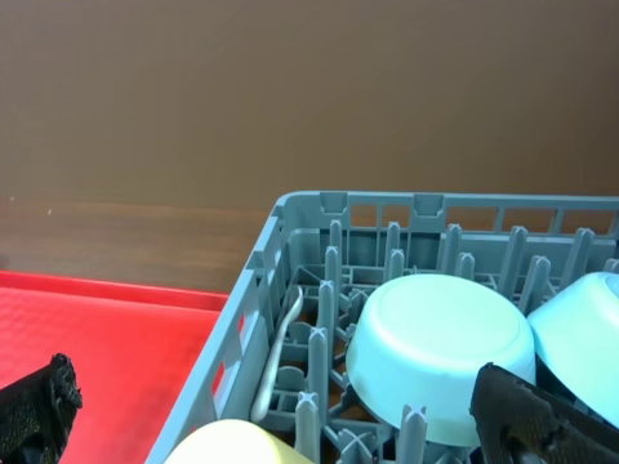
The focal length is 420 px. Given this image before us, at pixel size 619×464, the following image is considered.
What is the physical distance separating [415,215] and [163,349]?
27.9 cm

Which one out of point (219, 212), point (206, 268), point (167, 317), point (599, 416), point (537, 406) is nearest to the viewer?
point (537, 406)

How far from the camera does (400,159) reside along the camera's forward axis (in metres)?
0.60

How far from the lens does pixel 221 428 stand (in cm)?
16.8

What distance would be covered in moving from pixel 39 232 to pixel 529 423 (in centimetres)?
69.7

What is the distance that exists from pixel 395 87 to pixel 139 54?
36.9cm

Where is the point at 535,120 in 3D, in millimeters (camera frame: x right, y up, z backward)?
(285, 142, -552)

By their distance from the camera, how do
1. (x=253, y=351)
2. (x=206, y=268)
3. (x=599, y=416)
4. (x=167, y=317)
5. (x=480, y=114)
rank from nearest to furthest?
(x=599, y=416), (x=253, y=351), (x=167, y=317), (x=206, y=268), (x=480, y=114)

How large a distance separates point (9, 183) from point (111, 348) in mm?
559

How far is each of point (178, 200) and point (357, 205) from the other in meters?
0.36

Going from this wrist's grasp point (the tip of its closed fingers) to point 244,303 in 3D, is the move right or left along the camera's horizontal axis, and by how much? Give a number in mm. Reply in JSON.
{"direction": "left", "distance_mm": 36}

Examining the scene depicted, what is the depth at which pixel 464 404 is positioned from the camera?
9.01 inches

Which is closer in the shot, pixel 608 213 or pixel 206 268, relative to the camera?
pixel 608 213

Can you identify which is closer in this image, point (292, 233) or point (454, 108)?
point (292, 233)

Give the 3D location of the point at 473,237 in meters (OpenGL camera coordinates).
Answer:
(0.164, -0.006, -0.434)

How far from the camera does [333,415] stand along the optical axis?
0.954ft

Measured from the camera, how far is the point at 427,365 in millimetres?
232

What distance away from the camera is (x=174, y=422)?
186 millimetres

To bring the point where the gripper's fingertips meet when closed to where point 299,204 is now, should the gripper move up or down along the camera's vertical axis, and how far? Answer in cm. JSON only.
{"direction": "up", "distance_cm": 6.4}

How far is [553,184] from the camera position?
22.98 inches

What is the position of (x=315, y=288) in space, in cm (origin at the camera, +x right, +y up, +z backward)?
(0.5, -5.7, -43.0)

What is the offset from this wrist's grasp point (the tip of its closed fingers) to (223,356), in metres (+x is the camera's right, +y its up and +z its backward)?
(-0.042, -0.038, -0.145)

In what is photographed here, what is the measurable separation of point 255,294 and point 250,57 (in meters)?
0.39

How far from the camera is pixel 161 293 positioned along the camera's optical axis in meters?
0.44

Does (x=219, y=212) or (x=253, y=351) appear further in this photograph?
(x=219, y=212)

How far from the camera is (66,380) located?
0.284ft

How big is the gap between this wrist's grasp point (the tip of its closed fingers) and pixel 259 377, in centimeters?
23.4
